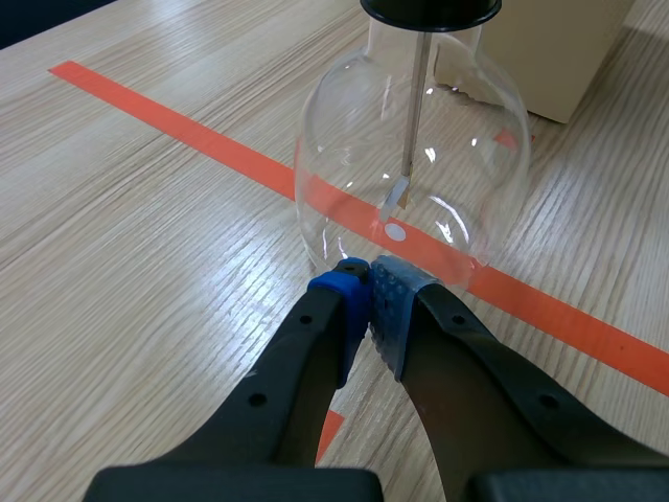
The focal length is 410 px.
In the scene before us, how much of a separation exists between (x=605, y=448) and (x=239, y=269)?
166 millimetres

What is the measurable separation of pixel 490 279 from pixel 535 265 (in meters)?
0.026

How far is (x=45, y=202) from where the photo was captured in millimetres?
228

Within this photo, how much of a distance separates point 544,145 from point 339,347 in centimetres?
20.8

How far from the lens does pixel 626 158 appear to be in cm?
24.8

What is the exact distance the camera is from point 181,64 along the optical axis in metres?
0.312

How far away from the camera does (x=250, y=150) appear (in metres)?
0.254

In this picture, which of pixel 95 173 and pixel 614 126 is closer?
pixel 95 173

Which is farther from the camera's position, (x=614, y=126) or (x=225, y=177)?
(x=614, y=126)

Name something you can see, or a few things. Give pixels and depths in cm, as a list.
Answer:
- thin rod (413,104): 12.3 cm

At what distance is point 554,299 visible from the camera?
19.0 centimetres

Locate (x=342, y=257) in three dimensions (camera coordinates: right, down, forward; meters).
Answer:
(0.002, -0.001, 0.200)

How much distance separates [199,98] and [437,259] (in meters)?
0.203

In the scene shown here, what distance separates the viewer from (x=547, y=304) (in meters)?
0.188

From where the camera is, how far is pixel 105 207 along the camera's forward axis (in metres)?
0.226

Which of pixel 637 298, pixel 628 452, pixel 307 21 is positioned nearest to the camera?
pixel 628 452

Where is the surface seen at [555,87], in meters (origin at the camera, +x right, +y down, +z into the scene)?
(0.135, -0.107, 0.252)

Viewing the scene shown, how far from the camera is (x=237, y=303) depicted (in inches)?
7.47
